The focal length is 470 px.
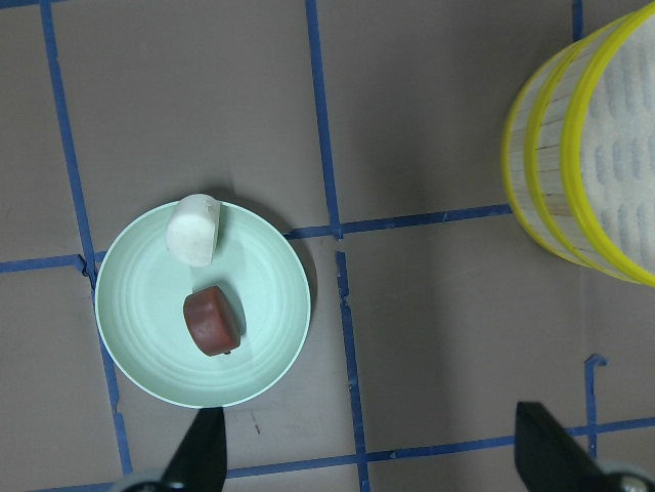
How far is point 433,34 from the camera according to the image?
0.44 m

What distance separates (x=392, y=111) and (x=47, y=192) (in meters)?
0.34

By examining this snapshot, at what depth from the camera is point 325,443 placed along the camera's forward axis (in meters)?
0.49

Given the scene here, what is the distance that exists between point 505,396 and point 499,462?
7.3 cm

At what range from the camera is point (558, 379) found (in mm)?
486

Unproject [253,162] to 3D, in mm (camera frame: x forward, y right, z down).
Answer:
(455, -74, -82)

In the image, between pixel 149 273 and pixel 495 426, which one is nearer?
pixel 149 273

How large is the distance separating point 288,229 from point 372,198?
0.285 ft

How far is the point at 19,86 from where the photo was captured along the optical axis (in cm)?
44.1

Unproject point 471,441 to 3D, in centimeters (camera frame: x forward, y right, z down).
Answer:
(49.3, 14.6, 20.1)

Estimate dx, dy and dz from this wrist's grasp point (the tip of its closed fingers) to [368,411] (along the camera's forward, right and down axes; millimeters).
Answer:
(328, 27, 111)

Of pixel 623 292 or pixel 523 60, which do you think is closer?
pixel 523 60

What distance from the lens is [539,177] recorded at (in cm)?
38.4

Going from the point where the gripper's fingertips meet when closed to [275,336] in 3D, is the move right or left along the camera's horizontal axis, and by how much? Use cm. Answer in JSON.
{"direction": "left", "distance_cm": 6.6}

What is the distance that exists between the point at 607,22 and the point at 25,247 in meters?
0.60

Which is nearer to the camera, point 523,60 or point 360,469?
point 523,60

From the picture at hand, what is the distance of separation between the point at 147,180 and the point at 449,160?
0.954 feet

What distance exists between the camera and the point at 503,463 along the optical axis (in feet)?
1.63

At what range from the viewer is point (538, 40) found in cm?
44.3

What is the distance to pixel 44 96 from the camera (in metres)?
0.44

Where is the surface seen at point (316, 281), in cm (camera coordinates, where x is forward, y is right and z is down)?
(47.1, -1.3, 3.3)

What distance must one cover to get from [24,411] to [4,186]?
0.749ft

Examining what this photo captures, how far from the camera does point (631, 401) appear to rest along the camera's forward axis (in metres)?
0.49

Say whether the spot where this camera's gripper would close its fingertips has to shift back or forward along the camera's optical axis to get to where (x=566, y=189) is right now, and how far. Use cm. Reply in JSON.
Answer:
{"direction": "forward", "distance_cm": 19.1}

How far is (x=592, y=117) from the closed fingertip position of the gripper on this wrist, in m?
0.30
